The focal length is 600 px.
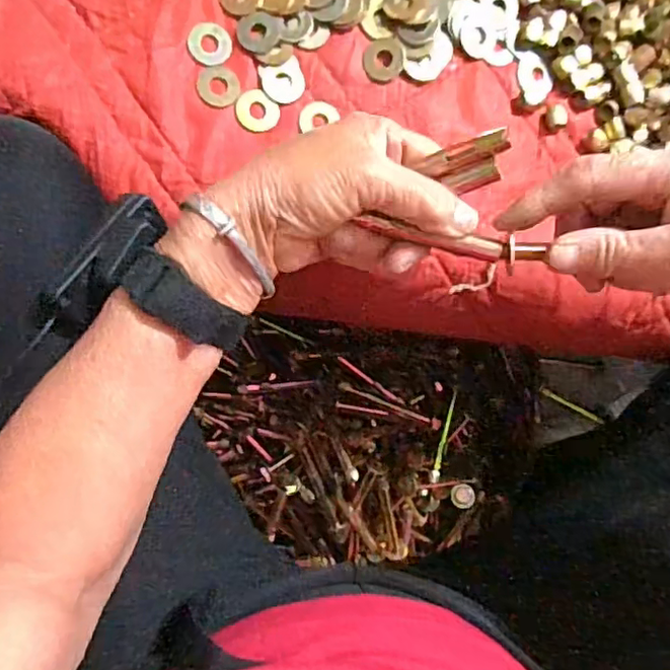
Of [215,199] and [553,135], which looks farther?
[553,135]

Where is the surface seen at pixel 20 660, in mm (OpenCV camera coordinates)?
(-121, 125, 226)

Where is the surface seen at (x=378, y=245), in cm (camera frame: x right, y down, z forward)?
(2.2, -4.5, 30.6)

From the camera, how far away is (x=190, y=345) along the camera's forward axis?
289 millimetres

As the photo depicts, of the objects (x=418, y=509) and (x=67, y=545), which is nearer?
(x=67, y=545)

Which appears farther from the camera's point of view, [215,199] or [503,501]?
[503,501]

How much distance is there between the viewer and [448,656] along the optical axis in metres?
0.322

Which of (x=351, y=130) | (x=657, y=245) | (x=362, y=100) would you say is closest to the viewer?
(x=657, y=245)

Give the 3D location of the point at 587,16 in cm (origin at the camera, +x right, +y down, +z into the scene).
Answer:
(15.7, -19.7, 38.3)

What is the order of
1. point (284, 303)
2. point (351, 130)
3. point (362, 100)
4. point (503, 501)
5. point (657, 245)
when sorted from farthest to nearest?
point (503, 501) > point (284, 303) > point (362, 100) > point (351, 130) > point (657, 245)

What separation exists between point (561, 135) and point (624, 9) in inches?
3.50

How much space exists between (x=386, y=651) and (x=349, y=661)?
0.080ft

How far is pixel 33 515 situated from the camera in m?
0.262

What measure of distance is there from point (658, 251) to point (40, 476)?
11.34 inches

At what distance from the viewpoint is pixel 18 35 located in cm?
34.4

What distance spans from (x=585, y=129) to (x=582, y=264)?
0.150 m

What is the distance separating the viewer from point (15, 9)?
0.346 m

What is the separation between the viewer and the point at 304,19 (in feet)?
1.197

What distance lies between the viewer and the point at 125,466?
0.917 ft

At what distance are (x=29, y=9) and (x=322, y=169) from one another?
21.6 cm

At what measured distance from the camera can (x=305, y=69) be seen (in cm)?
36.8

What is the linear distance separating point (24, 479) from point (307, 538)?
0.441 metres

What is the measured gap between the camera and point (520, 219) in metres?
0.286
